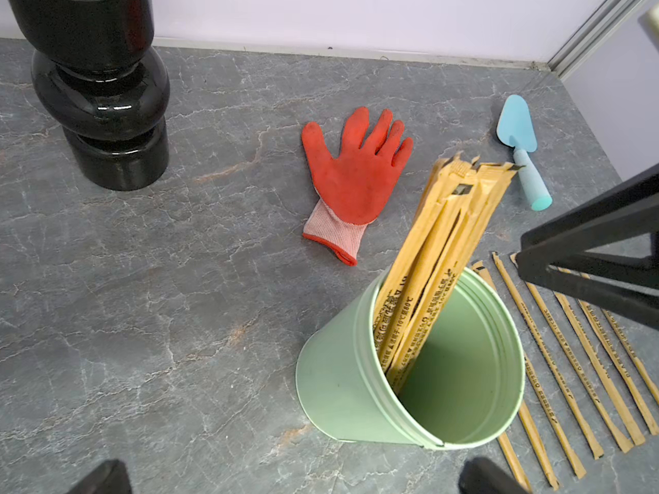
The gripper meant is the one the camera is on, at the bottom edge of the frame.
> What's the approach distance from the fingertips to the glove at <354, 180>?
About 36.6 cm along the axis.
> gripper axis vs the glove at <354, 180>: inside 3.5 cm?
no
